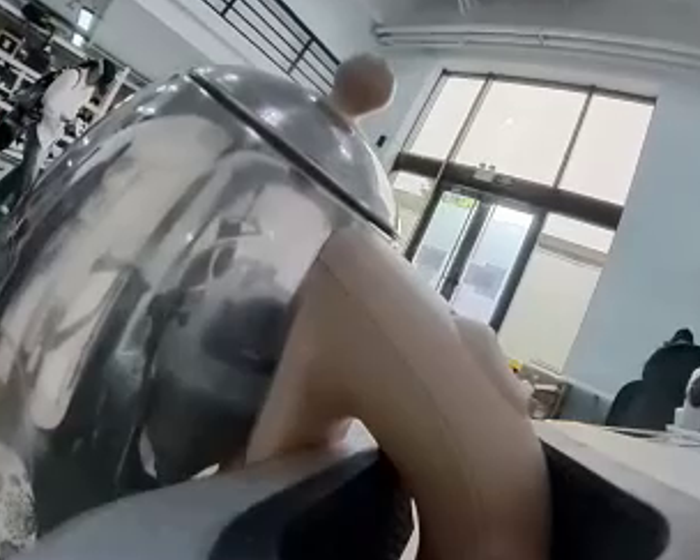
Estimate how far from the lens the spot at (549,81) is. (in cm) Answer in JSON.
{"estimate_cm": 392.5}
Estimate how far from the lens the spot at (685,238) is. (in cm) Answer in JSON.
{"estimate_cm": 244.6}
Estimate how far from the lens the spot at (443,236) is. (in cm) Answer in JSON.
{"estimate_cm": 454.0}
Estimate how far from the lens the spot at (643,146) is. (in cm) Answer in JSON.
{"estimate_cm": 285.6}
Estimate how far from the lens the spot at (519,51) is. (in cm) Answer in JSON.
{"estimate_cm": 407.2}
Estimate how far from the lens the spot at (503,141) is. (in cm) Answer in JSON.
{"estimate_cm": 424.4}
